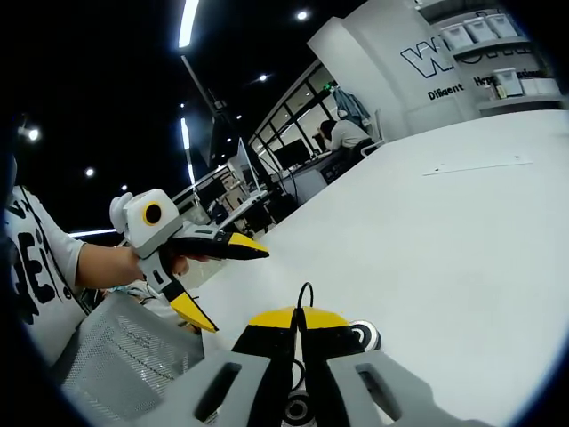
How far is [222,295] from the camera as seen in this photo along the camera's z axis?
39.1 cm

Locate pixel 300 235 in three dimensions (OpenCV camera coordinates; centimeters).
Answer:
(1.8, 4.2, 47.1)

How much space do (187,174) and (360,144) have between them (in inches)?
172.93

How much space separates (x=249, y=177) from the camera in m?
0.852

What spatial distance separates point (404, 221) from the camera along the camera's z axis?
0.884 feet

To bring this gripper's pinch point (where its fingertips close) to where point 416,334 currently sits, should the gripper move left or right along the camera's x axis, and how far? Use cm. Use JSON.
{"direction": "right", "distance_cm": 10.3}

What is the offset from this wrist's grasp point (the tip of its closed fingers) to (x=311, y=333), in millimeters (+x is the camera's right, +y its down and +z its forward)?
(5, -10, -52)

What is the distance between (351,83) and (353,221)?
2.403m

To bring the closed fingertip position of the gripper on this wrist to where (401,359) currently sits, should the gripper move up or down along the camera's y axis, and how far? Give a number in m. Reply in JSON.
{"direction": "down", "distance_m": 0.053}

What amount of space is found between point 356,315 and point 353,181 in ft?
1.752

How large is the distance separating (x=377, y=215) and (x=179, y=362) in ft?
1.421

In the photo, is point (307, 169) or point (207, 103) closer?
point (207, 103)

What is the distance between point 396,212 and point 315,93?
3680 mm

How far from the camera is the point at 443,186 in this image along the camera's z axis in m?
0.274

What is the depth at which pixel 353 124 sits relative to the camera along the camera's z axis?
1889 millimetres

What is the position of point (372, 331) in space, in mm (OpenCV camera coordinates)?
(68, 96, 130)

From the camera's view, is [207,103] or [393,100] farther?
[393,100]

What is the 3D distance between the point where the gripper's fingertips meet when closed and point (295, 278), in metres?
0.187

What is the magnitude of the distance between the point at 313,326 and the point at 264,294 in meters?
0.253

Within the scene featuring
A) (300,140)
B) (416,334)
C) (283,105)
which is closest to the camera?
(416,334)

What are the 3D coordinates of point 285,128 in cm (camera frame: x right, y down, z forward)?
(-16.5, -217.8, 420.1)

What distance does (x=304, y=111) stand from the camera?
3534mm

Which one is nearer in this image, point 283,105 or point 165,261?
point 165,261

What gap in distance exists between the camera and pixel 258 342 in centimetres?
6.4

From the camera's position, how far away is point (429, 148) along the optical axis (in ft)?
1.594

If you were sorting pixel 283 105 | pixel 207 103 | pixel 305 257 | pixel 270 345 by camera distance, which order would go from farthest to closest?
1. pixel 283 105
2. pixel 207 103
3. pixel 305 257
4. pixel 270 345

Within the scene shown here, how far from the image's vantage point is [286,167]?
2.555 meters
